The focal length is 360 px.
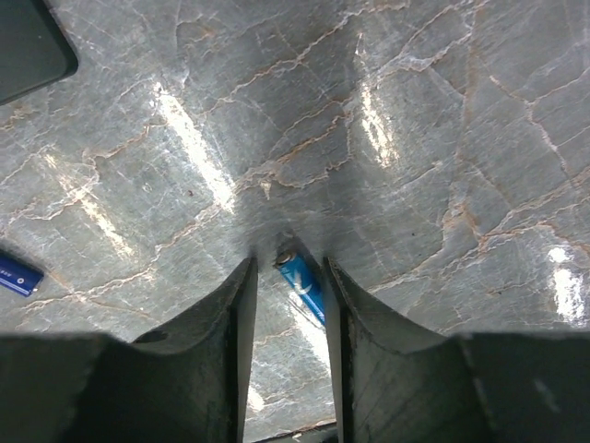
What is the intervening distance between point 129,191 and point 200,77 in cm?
5.2

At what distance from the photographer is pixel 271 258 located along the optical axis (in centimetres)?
15.0

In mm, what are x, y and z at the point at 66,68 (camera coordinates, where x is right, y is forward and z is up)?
(-70, 110, 47)

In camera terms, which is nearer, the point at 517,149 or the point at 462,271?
the point at 517,149

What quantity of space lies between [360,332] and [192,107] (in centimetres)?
8.9

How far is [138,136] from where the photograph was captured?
4.91 inches

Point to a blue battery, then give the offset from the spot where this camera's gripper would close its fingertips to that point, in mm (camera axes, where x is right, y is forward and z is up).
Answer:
(303, 278), offset (6, -1, -5)

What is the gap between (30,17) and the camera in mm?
103

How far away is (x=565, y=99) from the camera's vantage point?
0.382 ft

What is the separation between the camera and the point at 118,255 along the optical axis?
0.495 ft

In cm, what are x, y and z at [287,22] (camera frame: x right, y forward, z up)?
(-0.2, 10.7, 5.9)

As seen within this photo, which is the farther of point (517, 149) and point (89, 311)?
point (89, 311)

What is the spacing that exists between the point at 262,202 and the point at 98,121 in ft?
0.207

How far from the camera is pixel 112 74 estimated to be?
114 mm

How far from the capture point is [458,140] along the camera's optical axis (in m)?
0.124

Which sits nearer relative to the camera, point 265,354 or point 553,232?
point 553,232

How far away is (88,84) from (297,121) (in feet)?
0.226

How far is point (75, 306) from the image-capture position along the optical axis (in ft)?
0.544
